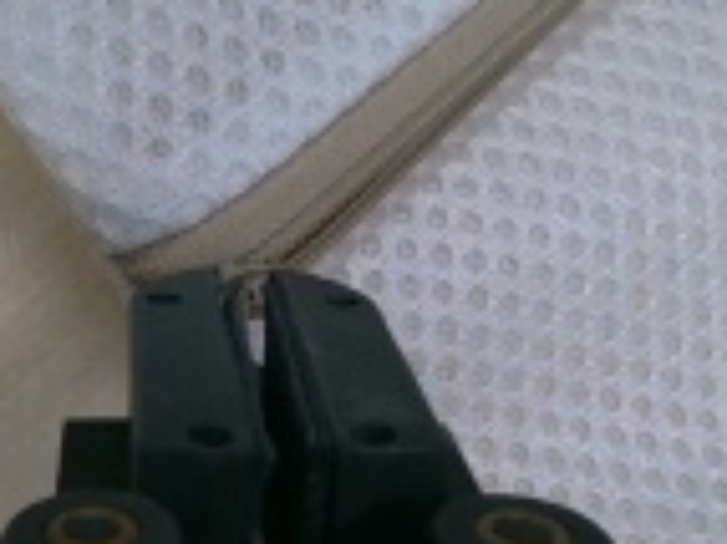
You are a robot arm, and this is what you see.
### Estimate depth: the spot at column 78, row 516. Round it.
7cm

### How far is the spot at column 226, row 536 from where the picture was taken? Round it.
8cm

### From the camera, how far is the spot at column 383, row 185? Round it.
12cm

### What is the Euclidean distance between the spot at column 510, row 419 and the spot at column 434, row 210? Round it.
2cm

